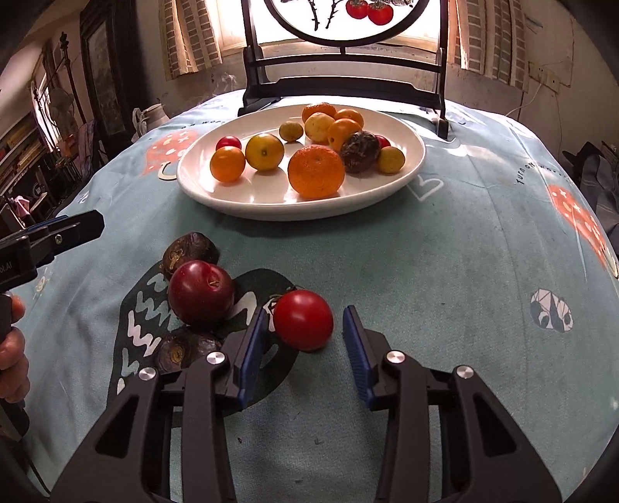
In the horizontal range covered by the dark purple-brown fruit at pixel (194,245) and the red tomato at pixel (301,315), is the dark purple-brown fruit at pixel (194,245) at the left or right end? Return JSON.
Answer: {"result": "left"}
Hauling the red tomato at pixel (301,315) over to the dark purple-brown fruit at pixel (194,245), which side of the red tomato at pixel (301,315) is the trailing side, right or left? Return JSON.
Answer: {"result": "right"}
